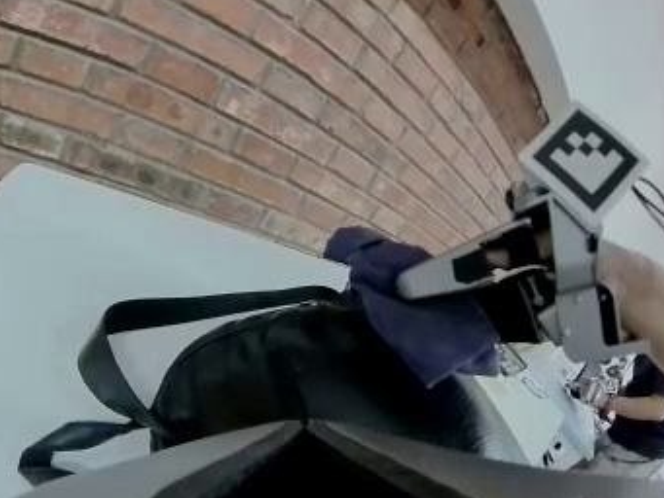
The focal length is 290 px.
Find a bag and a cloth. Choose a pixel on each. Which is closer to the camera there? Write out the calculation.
Bag: pixel (306, 360), depth ≈ 25.9 cm
Cloth: pixel (441, 337), depth ≈ 20.3 cm
Depths: 20.3 < 25.9
Answer: cloth
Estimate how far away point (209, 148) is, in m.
0.46
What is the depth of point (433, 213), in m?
0.76
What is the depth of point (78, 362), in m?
0.17
